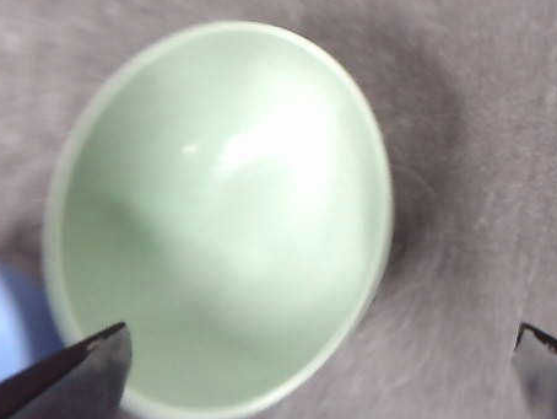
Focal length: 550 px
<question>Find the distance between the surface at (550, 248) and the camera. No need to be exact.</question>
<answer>~19 cm</answer>
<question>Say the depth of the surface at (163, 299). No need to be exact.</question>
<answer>~22 cm</answer>
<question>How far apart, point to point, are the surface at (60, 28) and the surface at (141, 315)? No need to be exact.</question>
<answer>~20 cm</answer>
